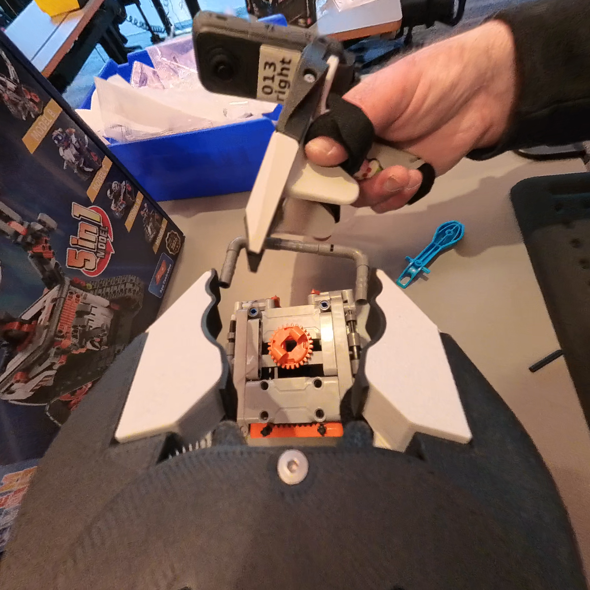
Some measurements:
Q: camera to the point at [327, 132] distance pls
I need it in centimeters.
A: roughly 14.1 centimeters
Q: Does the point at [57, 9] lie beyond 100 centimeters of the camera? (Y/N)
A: Y
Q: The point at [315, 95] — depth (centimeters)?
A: roughly 14.0 centimeters
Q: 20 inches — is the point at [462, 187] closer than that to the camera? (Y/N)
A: Y
